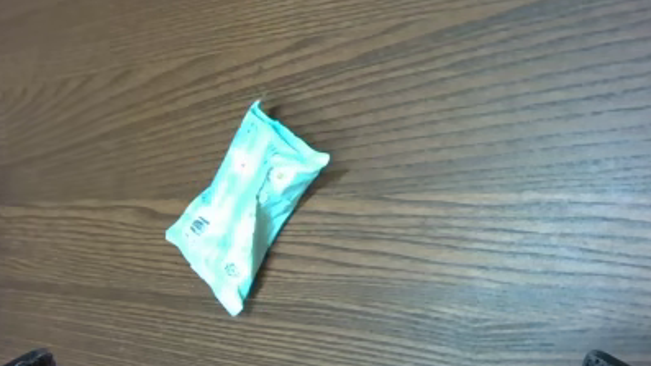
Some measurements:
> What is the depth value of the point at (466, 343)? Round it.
31cm.
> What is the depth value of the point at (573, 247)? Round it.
29cm.
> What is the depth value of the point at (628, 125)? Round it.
29cm.
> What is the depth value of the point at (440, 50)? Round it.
35cm.
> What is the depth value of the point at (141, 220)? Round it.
43cm.
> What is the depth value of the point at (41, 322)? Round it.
46cm.
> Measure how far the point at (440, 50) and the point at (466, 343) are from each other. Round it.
18cm.
